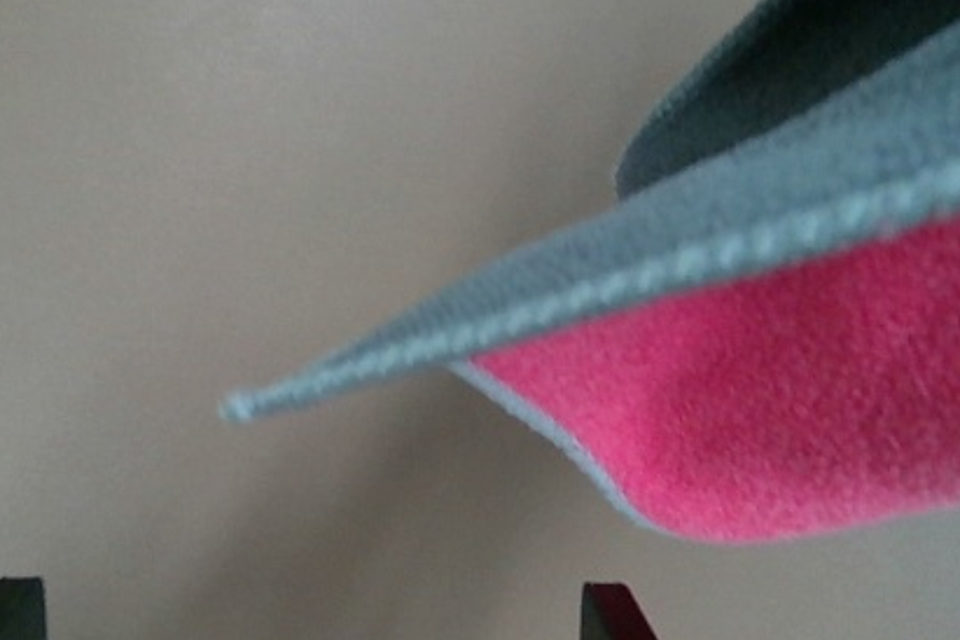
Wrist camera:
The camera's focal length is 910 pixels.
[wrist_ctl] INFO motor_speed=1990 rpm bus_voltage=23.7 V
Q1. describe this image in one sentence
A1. A close-up of a pink and grey-blue fabric item with stitched edges in front of a plain beige surface, with dark gripper tips at the bottom edge.

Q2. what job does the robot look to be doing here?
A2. Probably handling or folding a cloth

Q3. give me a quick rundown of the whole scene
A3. A piece of fabric, bright pink on one side and grey-blue on the other, comes in from the right with its stitched edge pointing left. Behind it is a plain beige-grey surface with a soft shadow. Two dark gripper tips show along the bottom edge.

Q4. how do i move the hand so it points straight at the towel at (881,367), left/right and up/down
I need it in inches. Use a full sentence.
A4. Aligning the claw with the towel at (881,367) in the gripper's own frame takes 4 inches right and 2 inches up.

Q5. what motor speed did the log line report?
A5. 1990 rpm

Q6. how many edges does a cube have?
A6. 12 edges

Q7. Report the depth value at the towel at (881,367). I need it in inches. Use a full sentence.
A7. The towel at (881,367) is at a depth of 6 inches.

